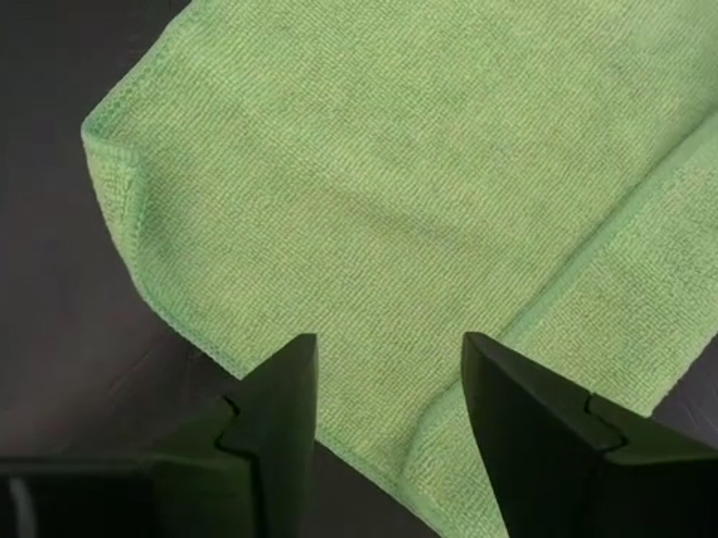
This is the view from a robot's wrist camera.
| the towel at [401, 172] up/down offset (gripper frame) | 3 cm up |
| the towel lateral offset from jaws | 1 cm to the right |
| fingertip plane to the towel | 8 cm |
